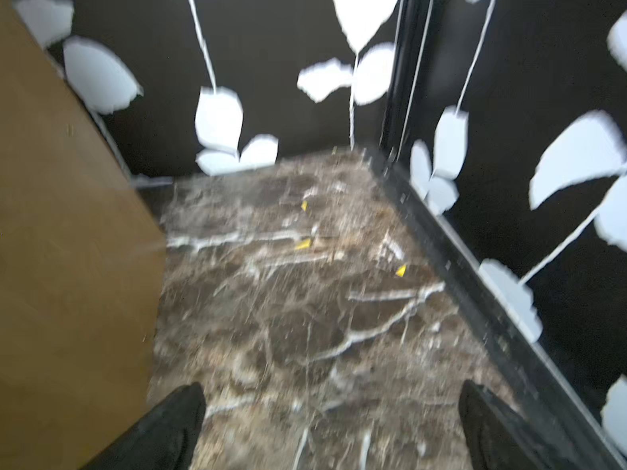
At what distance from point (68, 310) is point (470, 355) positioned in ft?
1.099

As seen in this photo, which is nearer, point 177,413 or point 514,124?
point 177,413

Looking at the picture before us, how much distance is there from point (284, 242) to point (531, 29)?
1.093 ft

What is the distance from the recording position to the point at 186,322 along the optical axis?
0.988 feet

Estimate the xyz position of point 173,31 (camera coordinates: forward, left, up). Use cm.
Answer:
(34.8, 17.3, 23.6)

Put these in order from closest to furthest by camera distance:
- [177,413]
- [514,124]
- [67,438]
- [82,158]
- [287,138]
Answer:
[177,413] < [67,438] < [82,158] < [514,124] < [287,138]

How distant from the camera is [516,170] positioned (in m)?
0.292

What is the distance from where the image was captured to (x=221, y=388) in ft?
0.841

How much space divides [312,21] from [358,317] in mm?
370

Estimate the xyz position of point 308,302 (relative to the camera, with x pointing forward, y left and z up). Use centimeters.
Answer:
(30.7, 0.5, -7.2)

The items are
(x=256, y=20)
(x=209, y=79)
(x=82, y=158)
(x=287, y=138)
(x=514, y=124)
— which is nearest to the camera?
(x=82, y=158)

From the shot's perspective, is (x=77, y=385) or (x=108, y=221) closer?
(x=77, y=385)

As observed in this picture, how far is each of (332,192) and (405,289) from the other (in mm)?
183

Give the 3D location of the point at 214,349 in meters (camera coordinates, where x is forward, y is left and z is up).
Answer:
(0.280, 0.100, -0.110)

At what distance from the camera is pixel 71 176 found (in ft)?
0.714

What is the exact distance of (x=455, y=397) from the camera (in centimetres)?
23.6

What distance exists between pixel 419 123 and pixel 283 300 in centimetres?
35.6

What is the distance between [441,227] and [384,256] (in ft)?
0.420

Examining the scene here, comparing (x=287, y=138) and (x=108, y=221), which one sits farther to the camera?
(x=287, y=138)

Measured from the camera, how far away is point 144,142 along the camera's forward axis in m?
0.430

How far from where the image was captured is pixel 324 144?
1.674 feet

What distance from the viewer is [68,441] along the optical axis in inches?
6.62

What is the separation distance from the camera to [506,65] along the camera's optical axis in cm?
28.0
